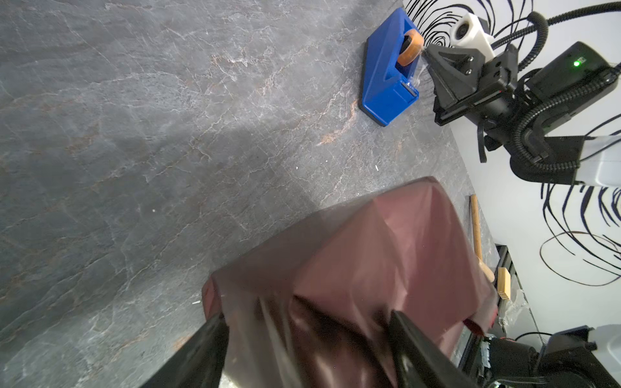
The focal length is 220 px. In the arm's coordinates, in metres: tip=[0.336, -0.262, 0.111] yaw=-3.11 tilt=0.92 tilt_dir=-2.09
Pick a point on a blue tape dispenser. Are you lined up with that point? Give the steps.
Blue tape dispenser: at (382, 83)
Where the gripper would land if lowered straight down: (308, 319)
Error right in the picture ≈ 0.172 m
Error up in the picture ≈ 0.249 m
Picture right, in the arm's axes = (cos(yaw), sin(yaw)) = (cos(-3.11), sin(-3.11)) = (-1.000, -0.032)
Picture up, in the arm's axes = (-sin(yaw), cos(yaw)) = (0.032, -1.000)
Move = error right · picture right + error up · picture up = 0.172 · (-1.000, -0.032) + 0.249 · (0.032, -1.000) = (-0.164, -0.255) m
Goal = tip + move = (0.336, -0.262) + (-0.164, -0.255) = (0.172, -0.517) m
Length of the move = √((-0.164)² + (-0.255)²) = 0.303 m
Lined up (within 0.02 m)? 0.303 ≥ 0.02, so no
